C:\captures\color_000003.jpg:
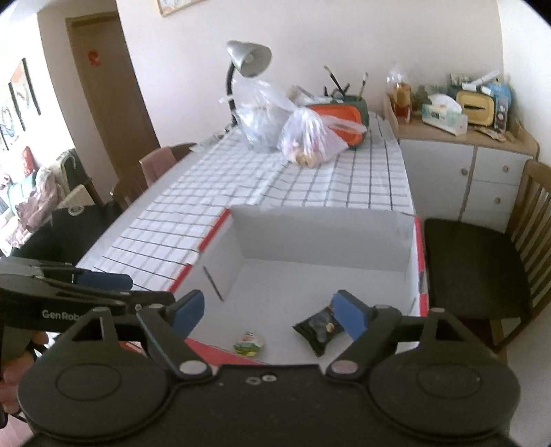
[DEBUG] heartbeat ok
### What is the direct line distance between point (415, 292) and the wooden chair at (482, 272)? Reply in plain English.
That's roughly 66.5 cm.

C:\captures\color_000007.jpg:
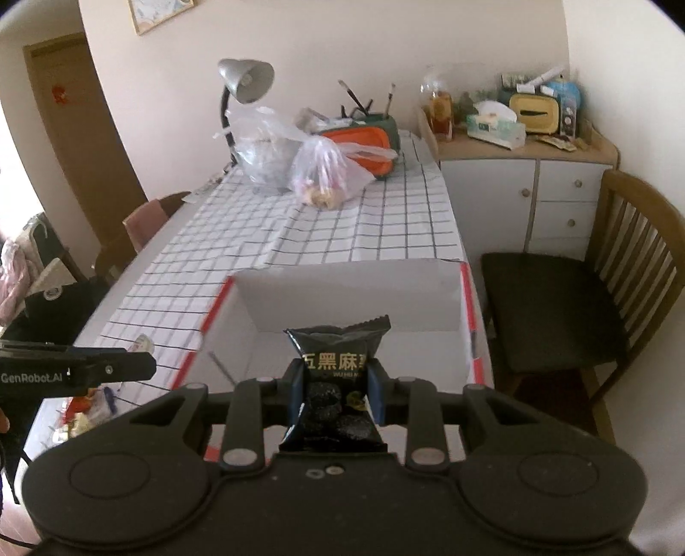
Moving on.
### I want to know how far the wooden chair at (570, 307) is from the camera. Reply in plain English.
Approximately 70.5 cm.

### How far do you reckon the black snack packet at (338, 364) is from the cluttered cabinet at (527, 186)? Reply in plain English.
My estimate is 87.4 cm.

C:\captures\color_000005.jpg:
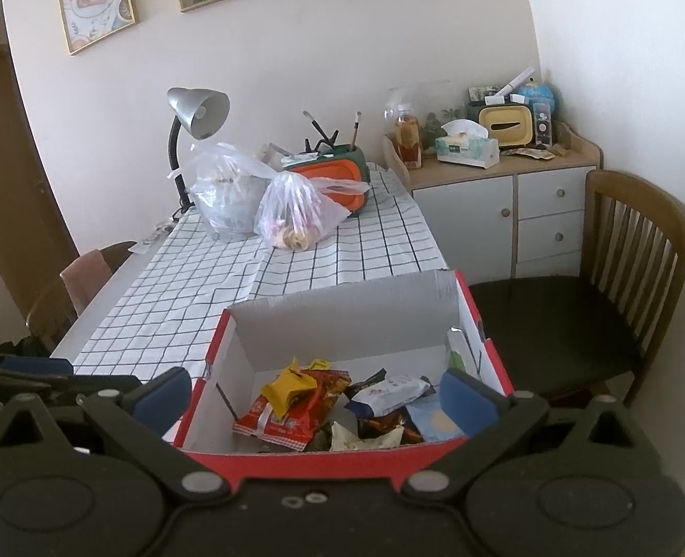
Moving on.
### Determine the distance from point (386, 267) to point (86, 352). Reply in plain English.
57.9 cm

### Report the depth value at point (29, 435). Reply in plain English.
Maybe 5.9 cm.

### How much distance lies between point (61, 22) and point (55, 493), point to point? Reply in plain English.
Roughly 154.3 cm.

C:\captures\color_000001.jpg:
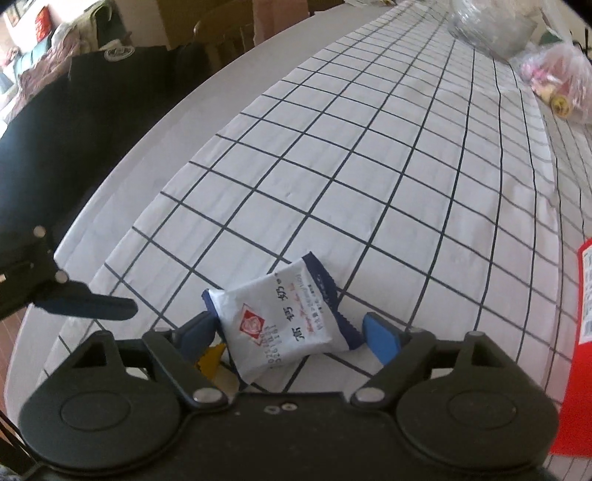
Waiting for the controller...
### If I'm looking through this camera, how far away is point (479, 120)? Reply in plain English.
24.2 cm from the camera.

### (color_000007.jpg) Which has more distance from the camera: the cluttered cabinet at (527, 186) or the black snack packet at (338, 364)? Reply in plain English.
The cluttered cabinet is the farther one.

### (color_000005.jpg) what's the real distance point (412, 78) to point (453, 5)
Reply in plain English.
Around 29.9 cm, point to point.

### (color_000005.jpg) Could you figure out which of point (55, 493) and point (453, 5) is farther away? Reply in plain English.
Point (453, 5) is farther.

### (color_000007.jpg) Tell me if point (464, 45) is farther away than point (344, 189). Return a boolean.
true

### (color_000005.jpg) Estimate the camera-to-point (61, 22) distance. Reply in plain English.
Looks like 84.3 cm.

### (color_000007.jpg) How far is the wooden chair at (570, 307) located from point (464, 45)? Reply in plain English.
It comes to 87.6 cm.

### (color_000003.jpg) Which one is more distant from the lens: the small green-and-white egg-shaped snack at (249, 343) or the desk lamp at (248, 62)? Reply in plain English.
It would be the desk lamp.

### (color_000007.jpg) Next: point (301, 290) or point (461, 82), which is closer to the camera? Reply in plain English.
That's point (301, 290).

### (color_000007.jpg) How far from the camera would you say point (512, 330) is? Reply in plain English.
Around 70.5 cm.

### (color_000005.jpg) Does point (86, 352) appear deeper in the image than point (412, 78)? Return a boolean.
false

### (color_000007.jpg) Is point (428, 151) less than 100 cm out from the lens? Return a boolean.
true

